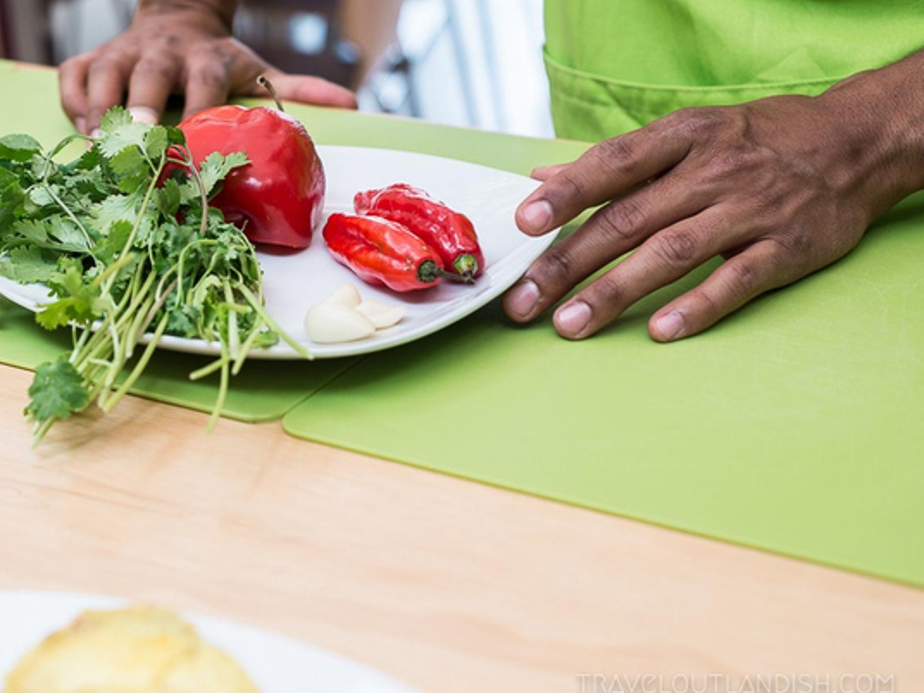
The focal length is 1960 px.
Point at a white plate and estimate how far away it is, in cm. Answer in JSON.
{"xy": [328, 276], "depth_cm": 92.1}
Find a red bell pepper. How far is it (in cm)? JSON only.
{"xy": [266, 173], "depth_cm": 93.0}
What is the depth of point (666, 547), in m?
0.760
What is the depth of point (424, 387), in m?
0.859
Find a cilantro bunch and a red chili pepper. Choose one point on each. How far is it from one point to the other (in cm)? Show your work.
Cilantro bunch: pixel (112, 255), depth ~ 86.7 cm
Red chili pepper: pixel (383, 252), depth ~ 89.6 cm
Difference in the image plane ~ 12.1 cm
Depth difference = 89.6 - 86.7 = 2.9 cm
Straight-line distance = sqrt(difference in the image plane**2 + depth difference**2) = sqrt(12.1**2 + 2.9**2) = 12.4 cm
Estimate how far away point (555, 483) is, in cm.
79.2
